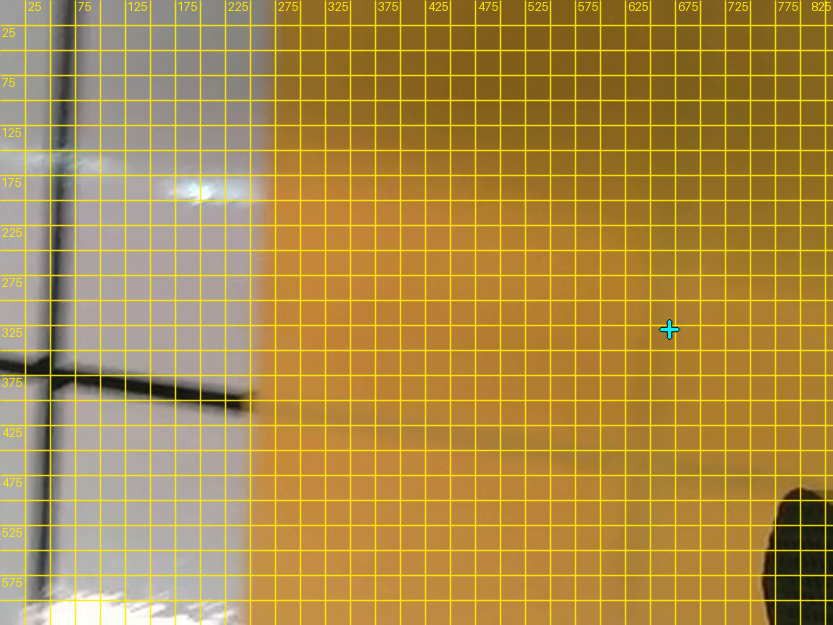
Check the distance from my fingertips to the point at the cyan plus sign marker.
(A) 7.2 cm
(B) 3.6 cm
(A) 7.2 cm
